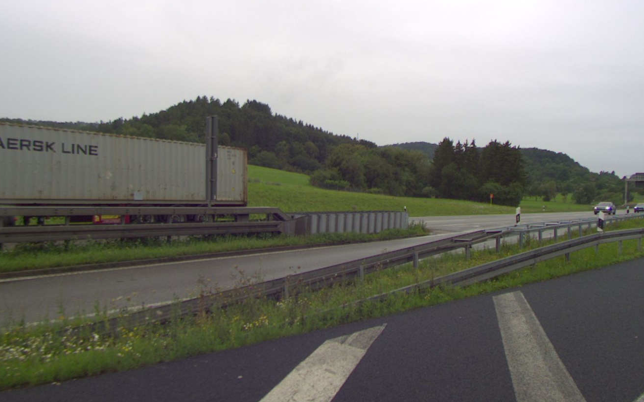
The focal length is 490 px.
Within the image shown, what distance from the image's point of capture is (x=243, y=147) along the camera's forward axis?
74.3 ft

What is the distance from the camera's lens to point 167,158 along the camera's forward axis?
19.7m

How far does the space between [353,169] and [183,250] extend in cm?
6554

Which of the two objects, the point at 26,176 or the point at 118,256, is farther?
the point at 26,176

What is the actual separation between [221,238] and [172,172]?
748 centimetres

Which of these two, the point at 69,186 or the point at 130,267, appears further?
the point at 69,186

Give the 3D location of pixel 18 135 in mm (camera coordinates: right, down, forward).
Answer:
(-10056, -2082, 15567)

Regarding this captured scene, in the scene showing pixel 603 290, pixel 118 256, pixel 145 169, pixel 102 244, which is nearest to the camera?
pixel 603 290

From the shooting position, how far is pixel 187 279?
8.77m

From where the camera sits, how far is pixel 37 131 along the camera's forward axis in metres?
16.0

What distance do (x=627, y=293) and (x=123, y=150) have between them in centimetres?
1644

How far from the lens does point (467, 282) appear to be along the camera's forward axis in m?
8.95

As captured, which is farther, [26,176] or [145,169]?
[145,169]

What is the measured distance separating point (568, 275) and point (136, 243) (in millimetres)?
9964

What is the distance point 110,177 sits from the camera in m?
17.9

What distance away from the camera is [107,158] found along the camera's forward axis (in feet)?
58.4

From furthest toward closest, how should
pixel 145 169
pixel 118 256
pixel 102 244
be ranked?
pixel 145 169 → pixel 102 244 → pixel 118 256

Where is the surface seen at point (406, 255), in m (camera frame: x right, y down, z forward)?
(1.75, 1.09, 10.23)

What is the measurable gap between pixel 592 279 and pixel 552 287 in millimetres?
1606

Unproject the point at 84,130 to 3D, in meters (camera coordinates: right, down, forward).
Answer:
(-8.62, -2.46, 17.15)

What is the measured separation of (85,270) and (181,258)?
2577 millimetres

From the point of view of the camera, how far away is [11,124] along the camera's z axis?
15373 millimetres

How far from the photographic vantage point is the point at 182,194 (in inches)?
795
